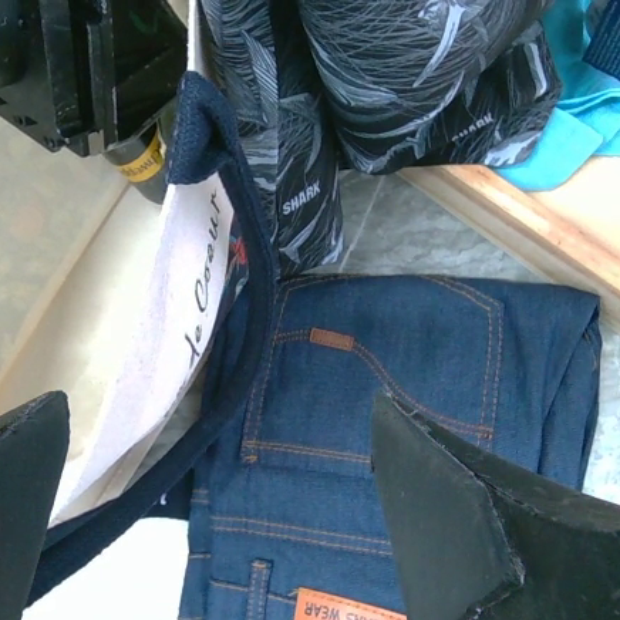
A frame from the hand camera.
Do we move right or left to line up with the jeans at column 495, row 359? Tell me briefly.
To reach the jeans at column 495, row 359, the hand has to go right.

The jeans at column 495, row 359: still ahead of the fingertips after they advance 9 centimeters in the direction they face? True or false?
true

